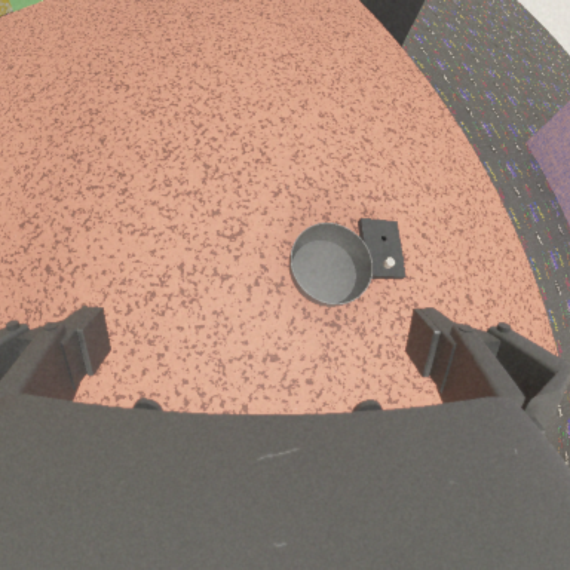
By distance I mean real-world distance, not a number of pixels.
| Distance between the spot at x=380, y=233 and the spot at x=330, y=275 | 0.090 metres |
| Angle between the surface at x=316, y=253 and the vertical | 90° |
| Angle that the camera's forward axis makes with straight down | 20° |
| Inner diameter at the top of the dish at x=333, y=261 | 0.092 metres |
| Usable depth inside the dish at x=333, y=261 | 0.033 metres |
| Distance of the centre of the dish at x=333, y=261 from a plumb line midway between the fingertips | 0.157 metres |
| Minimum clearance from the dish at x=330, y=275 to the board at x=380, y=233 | 0.008 metres |
